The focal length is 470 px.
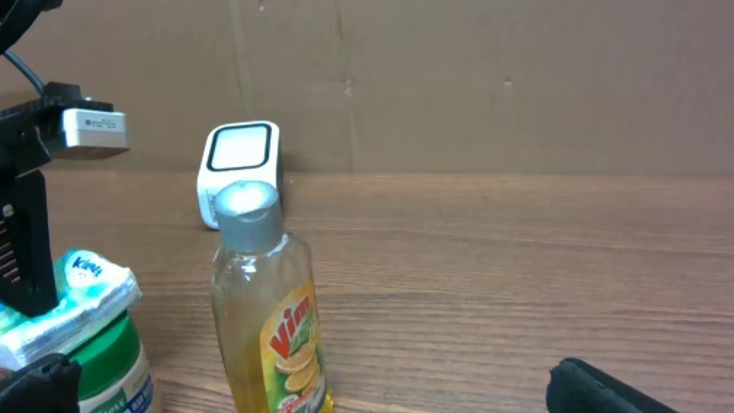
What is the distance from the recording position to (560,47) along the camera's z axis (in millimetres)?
532

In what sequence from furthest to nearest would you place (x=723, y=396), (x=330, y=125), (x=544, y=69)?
(x=330, y=125)
(x=544, y=69)
(x=723, y=396)

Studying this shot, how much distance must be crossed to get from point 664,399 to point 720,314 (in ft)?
0.346

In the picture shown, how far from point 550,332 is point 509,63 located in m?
0.321

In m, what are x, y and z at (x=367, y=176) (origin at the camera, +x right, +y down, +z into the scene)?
(-0.002, -0.040, 0.634)

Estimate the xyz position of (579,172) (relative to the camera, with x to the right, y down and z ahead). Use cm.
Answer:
(25.4, -4.1, 59.1)

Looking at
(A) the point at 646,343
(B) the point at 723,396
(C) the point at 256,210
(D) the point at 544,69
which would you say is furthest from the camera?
(D) the point at 544,69

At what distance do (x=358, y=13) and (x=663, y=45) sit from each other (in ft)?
1.064

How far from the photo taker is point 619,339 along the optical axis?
34.6 cm

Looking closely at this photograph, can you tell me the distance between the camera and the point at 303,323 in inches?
9.33

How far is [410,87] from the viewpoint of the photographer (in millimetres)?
583

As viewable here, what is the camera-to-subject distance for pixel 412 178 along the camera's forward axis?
61.9cm

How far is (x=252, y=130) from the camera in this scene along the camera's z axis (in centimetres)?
55.9

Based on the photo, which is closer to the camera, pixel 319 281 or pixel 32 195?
pixel 32 195

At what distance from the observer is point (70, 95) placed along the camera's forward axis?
10.30 inches

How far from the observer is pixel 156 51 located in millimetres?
626

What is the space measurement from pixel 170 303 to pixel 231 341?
21.2 centimetres

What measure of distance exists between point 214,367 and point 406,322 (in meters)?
0.150

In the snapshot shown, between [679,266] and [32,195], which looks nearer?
[32,195]

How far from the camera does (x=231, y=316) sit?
22.2cm

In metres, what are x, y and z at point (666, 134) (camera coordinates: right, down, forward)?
(0.331, -0.080, 0.553)

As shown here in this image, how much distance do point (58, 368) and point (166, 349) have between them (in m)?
0.303
